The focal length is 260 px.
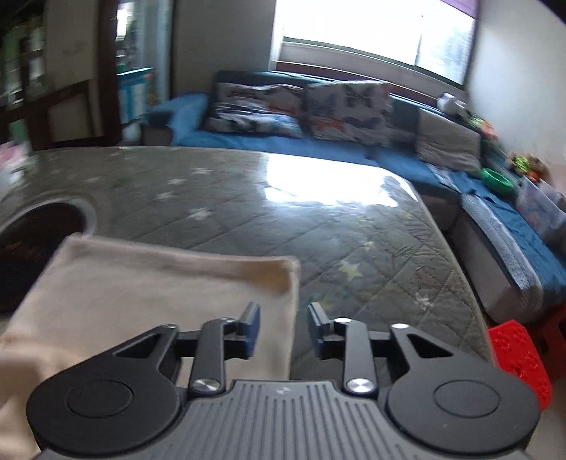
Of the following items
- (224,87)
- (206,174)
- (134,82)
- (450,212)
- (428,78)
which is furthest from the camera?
(134,82)

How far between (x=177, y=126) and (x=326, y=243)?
1.251 meters

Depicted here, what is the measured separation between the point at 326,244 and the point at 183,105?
139.1 centimetres

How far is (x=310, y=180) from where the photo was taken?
1.348ft

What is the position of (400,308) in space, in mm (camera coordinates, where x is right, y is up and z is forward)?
(117, -62, 239)

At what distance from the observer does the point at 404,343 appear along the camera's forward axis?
7.5cm

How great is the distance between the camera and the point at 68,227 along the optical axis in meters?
0.273

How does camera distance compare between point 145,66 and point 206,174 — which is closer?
point 206,174

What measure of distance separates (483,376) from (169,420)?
0.080 metres

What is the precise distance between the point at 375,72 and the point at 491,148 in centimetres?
129.4

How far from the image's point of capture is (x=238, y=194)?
360 millimetres

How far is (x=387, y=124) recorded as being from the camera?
5.321 feet

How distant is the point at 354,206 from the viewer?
0.368m

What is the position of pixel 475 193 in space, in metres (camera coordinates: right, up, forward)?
(1.202, 0.331, 1.296)

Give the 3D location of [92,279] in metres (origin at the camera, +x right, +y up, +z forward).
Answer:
(-0.192, -0.033, 0.214)

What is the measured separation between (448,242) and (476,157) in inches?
33.11

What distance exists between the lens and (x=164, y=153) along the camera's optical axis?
17.90 inches

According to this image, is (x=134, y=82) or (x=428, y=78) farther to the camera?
(x=134, y=82)

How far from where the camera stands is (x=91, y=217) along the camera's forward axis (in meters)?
0.292

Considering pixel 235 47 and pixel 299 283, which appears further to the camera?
pixel 235 47

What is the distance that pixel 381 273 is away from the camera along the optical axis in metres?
0.273

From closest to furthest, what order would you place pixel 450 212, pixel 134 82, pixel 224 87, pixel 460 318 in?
pixel 460 318, pixel 450 212, pixel 224 87, pixel 134 82

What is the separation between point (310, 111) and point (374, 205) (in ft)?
4.976
